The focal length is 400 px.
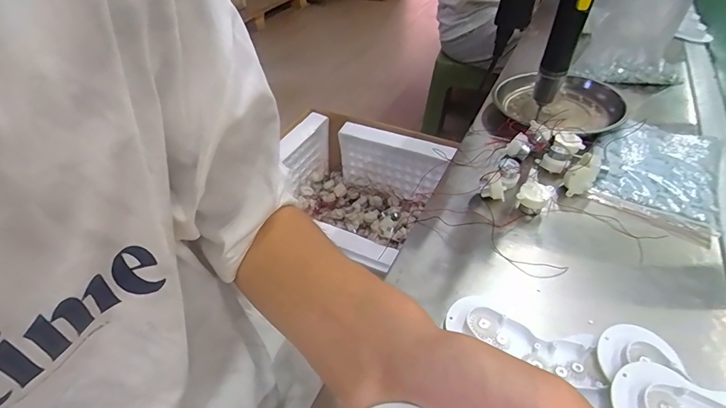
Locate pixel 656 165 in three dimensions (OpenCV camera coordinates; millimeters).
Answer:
(353, -46, 478)

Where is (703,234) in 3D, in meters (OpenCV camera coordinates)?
(0.356, 0.032, 0.414)

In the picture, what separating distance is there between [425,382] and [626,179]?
0.44 m

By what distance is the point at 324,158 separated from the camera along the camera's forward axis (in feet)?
3.31

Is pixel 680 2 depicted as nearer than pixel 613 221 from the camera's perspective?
No

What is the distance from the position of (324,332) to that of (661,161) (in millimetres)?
482

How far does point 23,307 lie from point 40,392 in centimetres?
6.4

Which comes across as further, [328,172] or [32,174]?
[328,172]

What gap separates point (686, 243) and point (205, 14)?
479 millimetres

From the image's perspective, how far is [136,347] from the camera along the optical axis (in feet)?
0.82

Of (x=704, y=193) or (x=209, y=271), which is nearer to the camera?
(x=209, y=271)

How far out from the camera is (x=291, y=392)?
0.44m

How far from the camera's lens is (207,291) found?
331mm

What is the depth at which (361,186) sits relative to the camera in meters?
1.00

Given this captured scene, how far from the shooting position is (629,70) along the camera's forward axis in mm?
648

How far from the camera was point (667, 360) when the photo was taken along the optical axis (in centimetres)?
29.6

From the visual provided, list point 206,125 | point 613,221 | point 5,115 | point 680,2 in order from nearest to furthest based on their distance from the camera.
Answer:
point 5,115 < point 206,125 < point 613,221 < point 680,2

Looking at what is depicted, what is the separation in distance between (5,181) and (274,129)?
0.14 metres

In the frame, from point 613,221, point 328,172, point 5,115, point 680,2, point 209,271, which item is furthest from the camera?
point 328,172

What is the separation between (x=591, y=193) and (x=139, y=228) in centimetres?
46.2

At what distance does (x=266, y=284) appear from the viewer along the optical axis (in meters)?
0.29

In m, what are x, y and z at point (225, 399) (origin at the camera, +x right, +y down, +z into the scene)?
(-0.115, 0.164, 0.342)

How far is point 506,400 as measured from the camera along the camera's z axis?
134 millimetres
